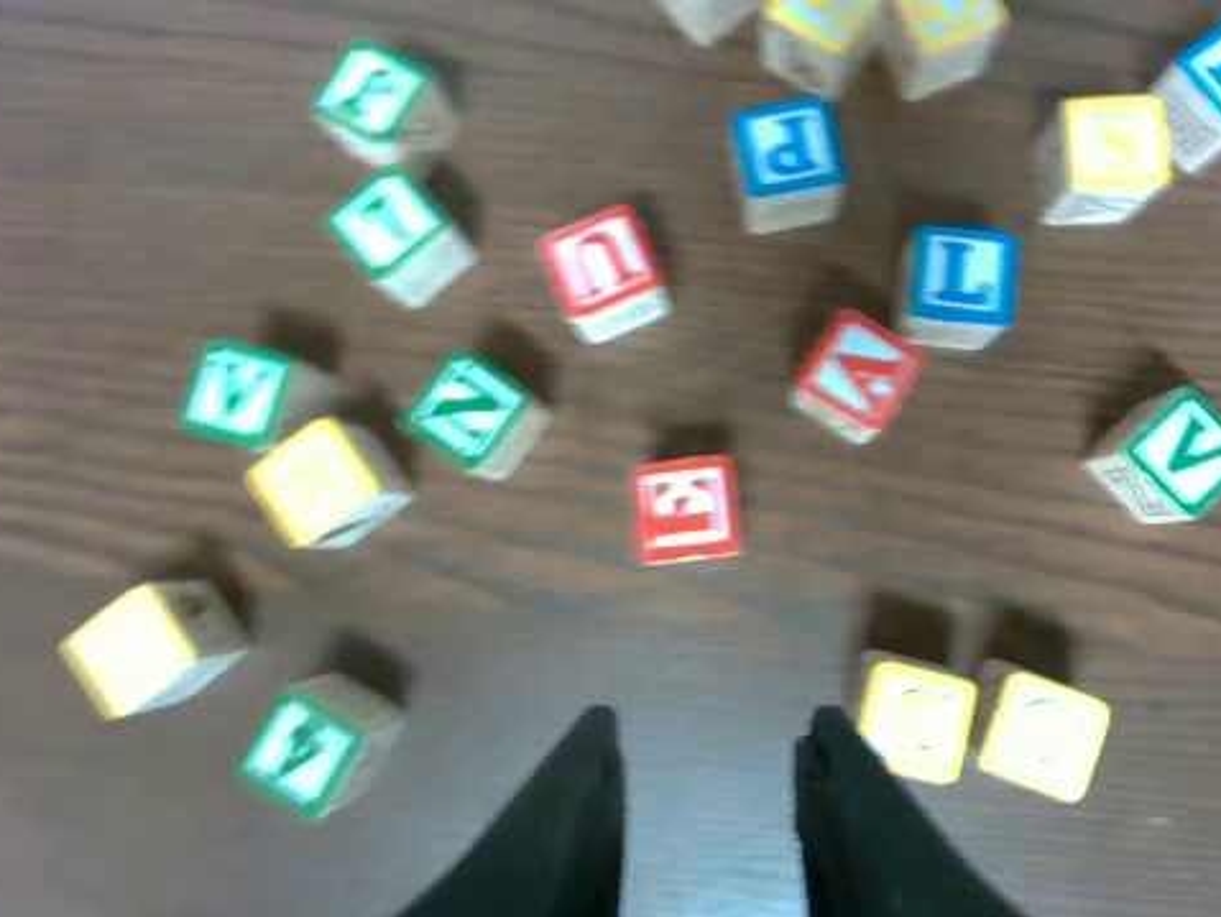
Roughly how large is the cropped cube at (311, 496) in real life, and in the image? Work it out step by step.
Real size: about 4.1 cm
Edge pixels: (273, 525), (382, 446)
Size in the image = sqrt((382 - 273)^2 + (525 - 446)^2) = 135 px
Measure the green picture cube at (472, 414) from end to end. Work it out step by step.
Real size: about 3.8 cm
Edge pixels: (430, 384), (528, 454)
Size in the image = sqrt((528 - 430)^2 + (454 - 384)^2) = 120 px
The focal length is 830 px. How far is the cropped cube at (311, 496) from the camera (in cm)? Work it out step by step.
Distance = focal length * real size / size in the image = 830 * 4.1 / 135 = 25.2 cm
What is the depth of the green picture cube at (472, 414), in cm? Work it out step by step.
Distance = focal length * real size / size in the image = 830 * 3.8 / 120 = 26.3 cm
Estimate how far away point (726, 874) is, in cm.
26.6
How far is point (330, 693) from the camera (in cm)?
26.2
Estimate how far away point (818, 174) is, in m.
0.26
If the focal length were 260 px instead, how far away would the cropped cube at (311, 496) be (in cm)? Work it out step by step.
Distance = focal length * real size / size in the image = 260 * 4.1 / 135 = 7.9 cm
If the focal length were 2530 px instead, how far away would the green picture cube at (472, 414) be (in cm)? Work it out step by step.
Distance = focal length * real size / size in the image = 2530 * 3.8 / 120 = 80.1 cm
